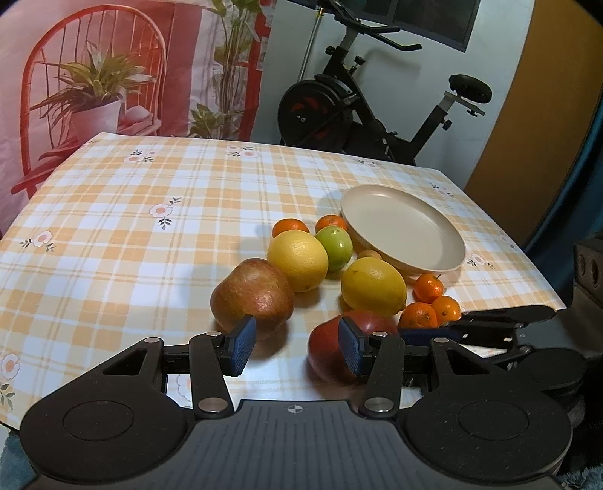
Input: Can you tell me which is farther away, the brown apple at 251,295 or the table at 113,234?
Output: the table
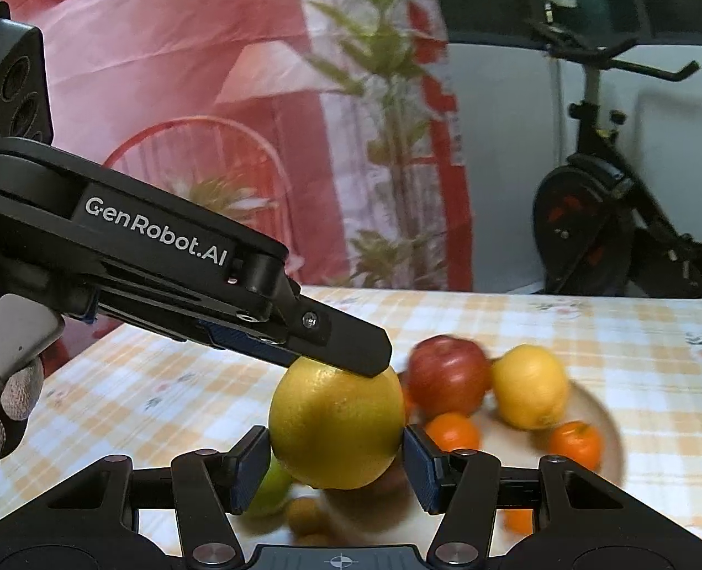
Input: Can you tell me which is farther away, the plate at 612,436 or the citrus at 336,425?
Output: the plate
